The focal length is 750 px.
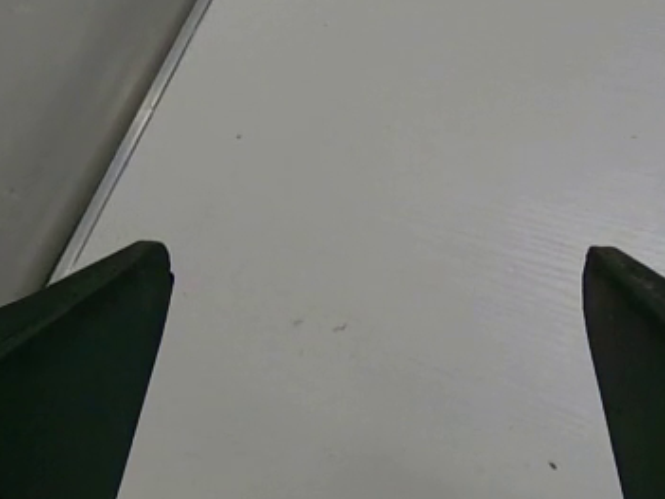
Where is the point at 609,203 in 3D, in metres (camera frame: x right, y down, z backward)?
(0.153, -0.025, -0.399)

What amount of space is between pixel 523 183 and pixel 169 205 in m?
0.221

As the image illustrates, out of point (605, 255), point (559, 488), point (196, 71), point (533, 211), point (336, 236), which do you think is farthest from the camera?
point (196, 71)

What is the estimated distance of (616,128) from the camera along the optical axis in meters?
0.411

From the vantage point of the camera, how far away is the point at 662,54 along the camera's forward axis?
417mm

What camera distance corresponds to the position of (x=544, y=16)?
447mm

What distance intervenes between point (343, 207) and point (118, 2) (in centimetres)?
23.0

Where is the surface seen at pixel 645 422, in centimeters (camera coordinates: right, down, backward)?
(4.6, 2.6, -10.9)

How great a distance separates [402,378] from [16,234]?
277mm

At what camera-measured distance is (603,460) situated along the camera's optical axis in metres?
0.363

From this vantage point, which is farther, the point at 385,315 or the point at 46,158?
the point at 46,158

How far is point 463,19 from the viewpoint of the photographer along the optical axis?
1.518ft

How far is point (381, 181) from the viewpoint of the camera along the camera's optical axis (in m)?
0.443

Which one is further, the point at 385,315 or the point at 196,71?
the point at 196,71

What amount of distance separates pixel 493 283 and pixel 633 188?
0.309 ft

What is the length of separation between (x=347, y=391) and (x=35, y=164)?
0.857 ft

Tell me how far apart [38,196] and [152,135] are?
8.7cm

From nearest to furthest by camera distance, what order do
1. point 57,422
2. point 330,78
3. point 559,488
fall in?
point 57,422 → point 559,488 → point 330,78

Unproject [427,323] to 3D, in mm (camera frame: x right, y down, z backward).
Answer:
(52, 40, -409)

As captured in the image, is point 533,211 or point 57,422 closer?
point 57,422

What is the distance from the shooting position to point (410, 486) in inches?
15.18

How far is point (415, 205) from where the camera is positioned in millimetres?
432

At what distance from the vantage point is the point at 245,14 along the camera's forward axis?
51.5 centimetres
